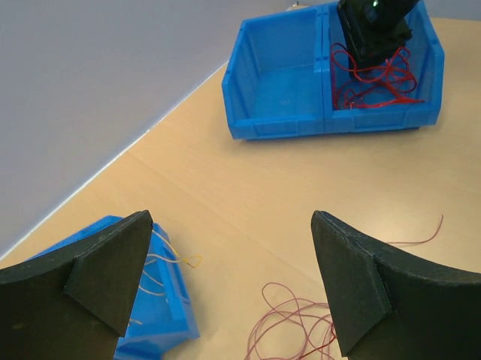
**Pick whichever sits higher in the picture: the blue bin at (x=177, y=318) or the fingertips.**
The fingertips

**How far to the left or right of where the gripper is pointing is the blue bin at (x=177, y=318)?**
Left by 0.063 meters

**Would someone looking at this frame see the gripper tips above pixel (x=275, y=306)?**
Yes

